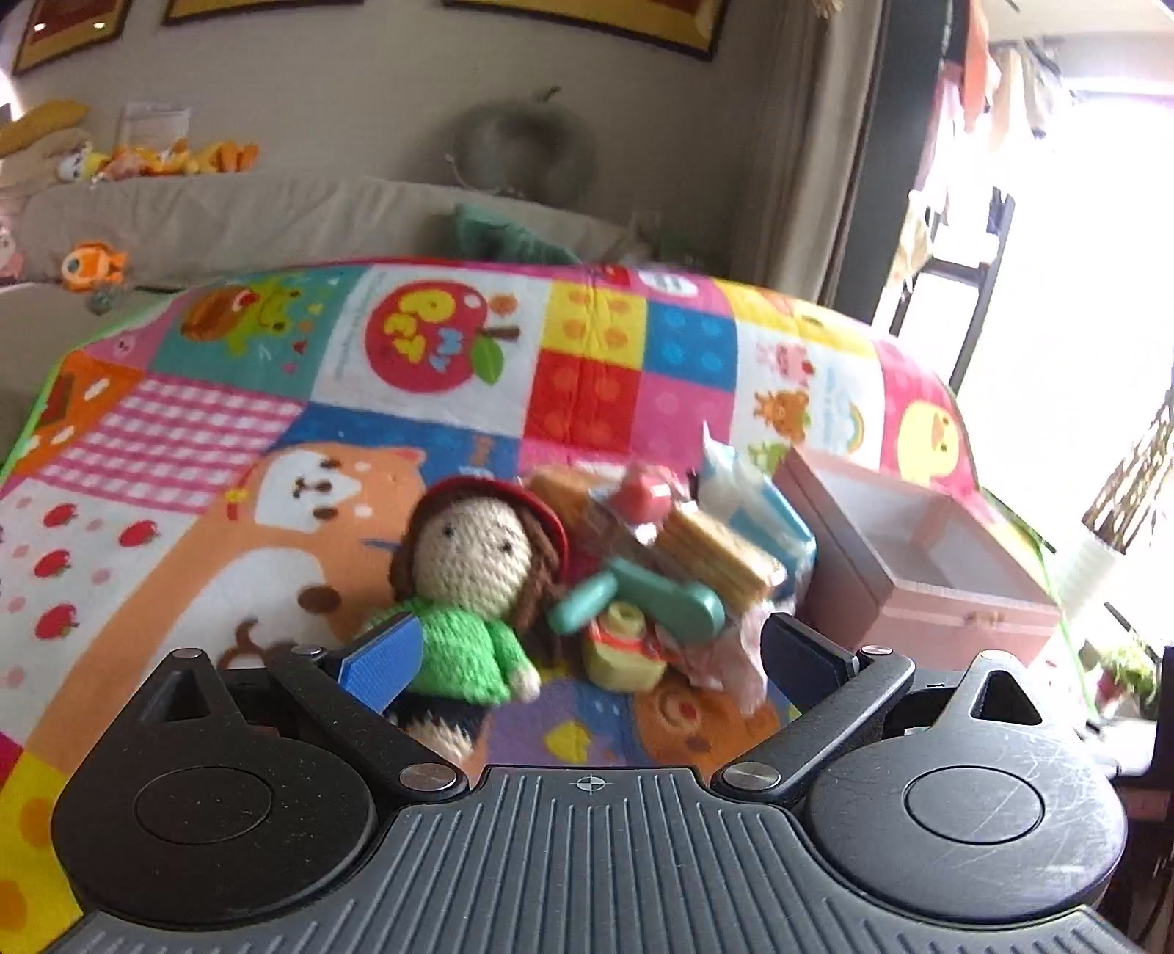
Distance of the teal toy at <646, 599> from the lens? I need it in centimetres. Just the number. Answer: 26.9
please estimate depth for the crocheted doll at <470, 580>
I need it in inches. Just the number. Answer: 8.8
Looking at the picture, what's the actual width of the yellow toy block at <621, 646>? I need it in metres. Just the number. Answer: 0.034
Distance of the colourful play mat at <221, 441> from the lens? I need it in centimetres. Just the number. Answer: 37.9
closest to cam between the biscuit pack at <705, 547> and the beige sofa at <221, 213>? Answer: biscuit pack
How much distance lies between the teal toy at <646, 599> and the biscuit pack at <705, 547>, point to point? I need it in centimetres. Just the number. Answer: 4.1
